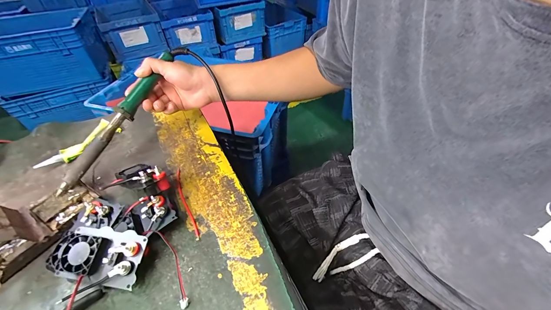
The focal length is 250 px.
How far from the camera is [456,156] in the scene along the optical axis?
9.60 inches

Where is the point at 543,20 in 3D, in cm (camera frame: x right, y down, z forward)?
(15.3, -7.7, 14.0)

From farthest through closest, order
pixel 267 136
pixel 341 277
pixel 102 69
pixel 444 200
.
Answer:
1. pixel 102 69
2. pixel 267 136
3. pixel 341 277
4. pixel 444 200

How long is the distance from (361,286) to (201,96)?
387 mm

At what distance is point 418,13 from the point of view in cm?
22.5

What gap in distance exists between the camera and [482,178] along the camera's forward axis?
8.94 inches

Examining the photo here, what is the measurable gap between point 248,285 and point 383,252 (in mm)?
200

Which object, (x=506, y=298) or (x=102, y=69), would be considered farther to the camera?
(x=102, y=69)

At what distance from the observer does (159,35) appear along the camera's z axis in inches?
64.75

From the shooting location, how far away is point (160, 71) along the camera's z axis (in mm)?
391

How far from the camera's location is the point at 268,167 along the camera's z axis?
0.87 m

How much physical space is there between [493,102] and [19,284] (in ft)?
1.67

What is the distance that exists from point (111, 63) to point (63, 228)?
5.667 ft

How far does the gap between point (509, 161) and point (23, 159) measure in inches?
26.14

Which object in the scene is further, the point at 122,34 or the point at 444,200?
the point at 122,34

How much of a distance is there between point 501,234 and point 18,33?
1.92 m

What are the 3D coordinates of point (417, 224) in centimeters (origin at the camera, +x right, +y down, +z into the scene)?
(16.9, 8.2, 29.2)

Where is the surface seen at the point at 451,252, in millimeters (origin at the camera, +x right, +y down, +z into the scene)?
(186, 103, 260)

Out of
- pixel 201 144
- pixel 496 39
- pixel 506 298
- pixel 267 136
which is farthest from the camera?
pixel 267 136

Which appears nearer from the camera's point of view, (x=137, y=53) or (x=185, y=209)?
(x=185, y=209)

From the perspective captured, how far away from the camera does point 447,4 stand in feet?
0.66

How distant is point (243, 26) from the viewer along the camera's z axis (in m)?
1.86

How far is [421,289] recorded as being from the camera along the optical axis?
12.70 inches
